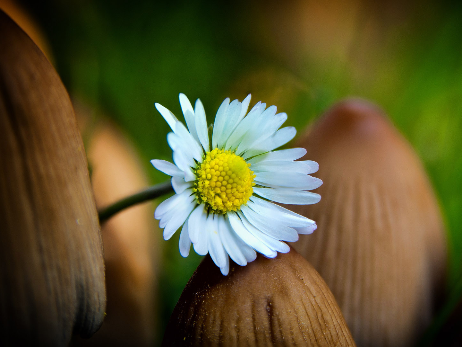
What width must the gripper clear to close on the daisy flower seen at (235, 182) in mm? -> 19 millimeters
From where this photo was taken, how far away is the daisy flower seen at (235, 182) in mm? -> 50 millimeters
